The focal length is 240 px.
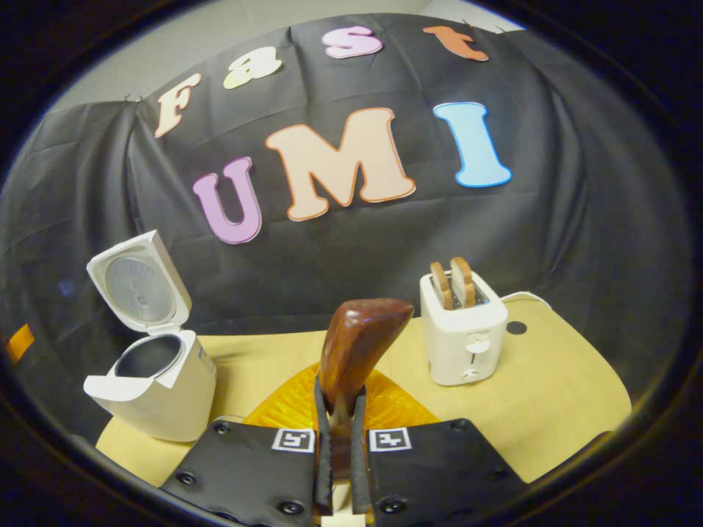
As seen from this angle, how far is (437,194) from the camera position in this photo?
1.958 feet

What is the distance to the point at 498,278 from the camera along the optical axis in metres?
0.613

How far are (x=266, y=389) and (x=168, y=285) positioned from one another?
0.324 metres

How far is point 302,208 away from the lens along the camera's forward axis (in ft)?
2.153

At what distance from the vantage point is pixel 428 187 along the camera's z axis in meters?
0.596

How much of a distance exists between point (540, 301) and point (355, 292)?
0.577 meters

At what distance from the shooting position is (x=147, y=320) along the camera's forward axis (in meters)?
0.375

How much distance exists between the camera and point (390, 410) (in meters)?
0.085

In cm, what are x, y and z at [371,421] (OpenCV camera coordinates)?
(0.9, 7.4, 7.7)

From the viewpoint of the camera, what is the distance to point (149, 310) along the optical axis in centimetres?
37.4

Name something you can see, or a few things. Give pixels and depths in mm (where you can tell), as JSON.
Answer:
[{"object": "boxy white toaster", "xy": [463, 337], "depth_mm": 305}, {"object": "pale wooden tabletop", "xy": [553, 395]}, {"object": "wooden spoon", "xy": [355, 351], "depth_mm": 83}]

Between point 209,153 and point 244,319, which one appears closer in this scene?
point 209,153

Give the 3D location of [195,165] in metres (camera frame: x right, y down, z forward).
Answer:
(-0.538, -0.397, 0.618)

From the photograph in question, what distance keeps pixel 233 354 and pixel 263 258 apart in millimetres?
356

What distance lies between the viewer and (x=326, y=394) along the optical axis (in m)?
0.095

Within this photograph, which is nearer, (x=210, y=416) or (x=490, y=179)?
(x=210, y=416)

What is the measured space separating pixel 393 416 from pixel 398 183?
62.8 cm

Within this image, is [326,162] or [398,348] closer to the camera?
[398,348]
